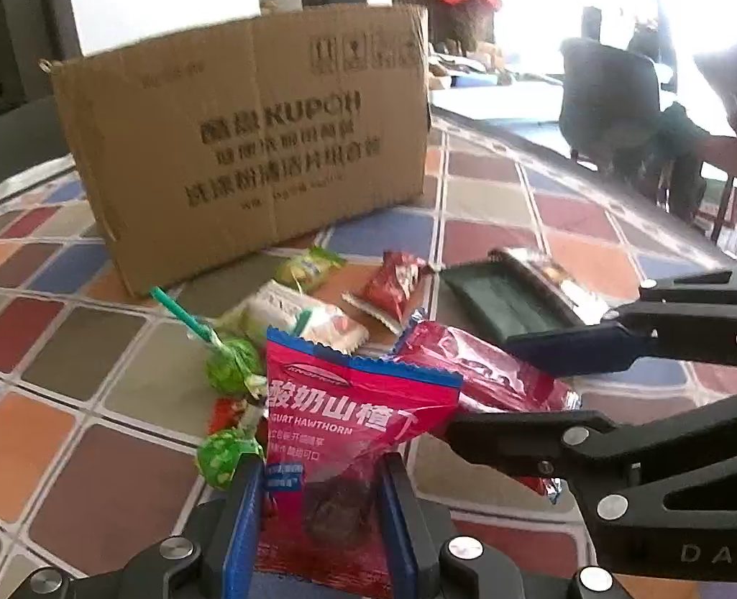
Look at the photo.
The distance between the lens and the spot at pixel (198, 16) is 1152 millimeters.
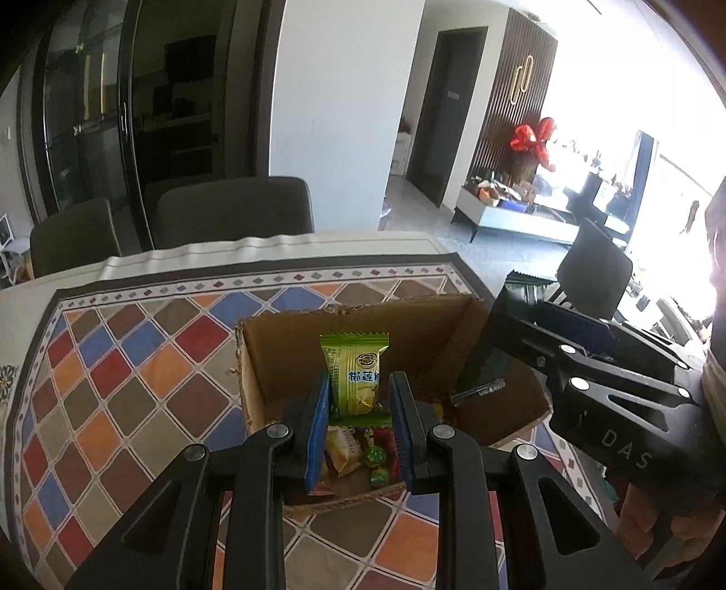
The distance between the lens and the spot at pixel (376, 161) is 1243 millimeters.
